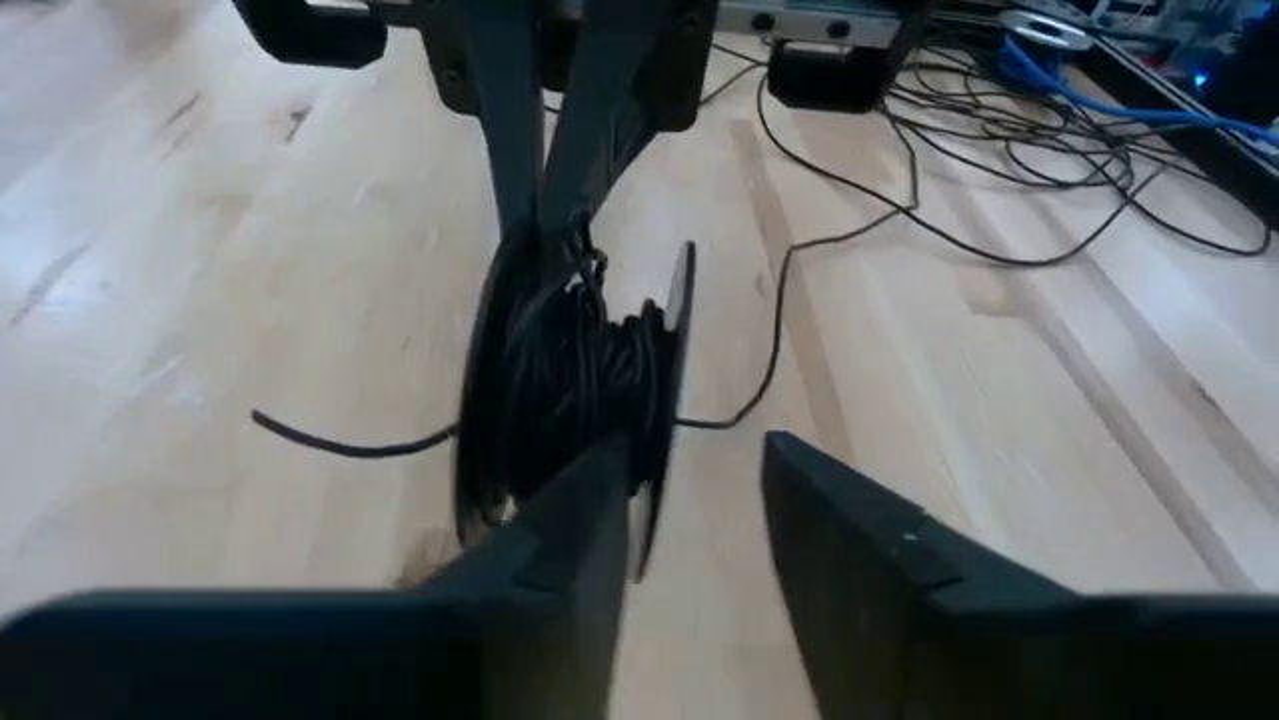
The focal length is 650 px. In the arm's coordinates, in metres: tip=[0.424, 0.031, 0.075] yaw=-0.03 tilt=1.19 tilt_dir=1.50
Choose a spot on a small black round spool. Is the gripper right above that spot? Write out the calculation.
Small black round spool: at (490, 487)
Going straight down, the gripper lands at: (645, 655)
Gap right in the picture ≈ -0.037 m
Gap up in the picture ≈ 0.005 m
Picture right, in the arm's axes = (cos(yaw), sin(yaw)) = (cos(-0.03), sin(-0.03)) = (1.000, -0.030)
Picture up, in the arm's axes = (-sin(yaw), cos(yaw)) = (0.030, 1.000)
Move = gap right × picture right + gap up × picture up = -0.037 × (1.000, -0.030) + 0.005 × (0.030, 1.000) = (-0.037, 0.006) m
Target = tip + move = (0.424, 0.031) + (-0.037, 0.006) = (0.387, 0.037) m
Distance to move = √((-0.037)² + 0.006²) = 0.037 m
Lined up (within 0.02 m)? 0.037 ≥ 0.02, so no
